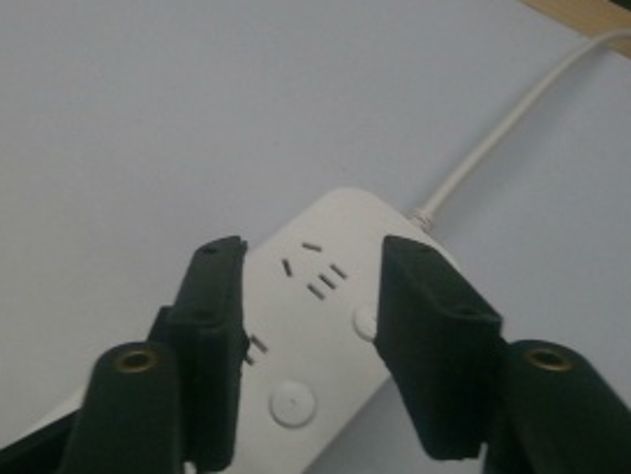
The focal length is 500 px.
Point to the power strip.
[313, 315]
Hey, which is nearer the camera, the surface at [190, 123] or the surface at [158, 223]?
Weighing the surface at [190, 123] against the surface at [158, 223] for camera distance, the nearer is the surface at [158, 223].
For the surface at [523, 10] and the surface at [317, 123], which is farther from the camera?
Of the pair the surface at [523, 10] and the surface at [317, 123], the one farther out is the surface at [523, 10].
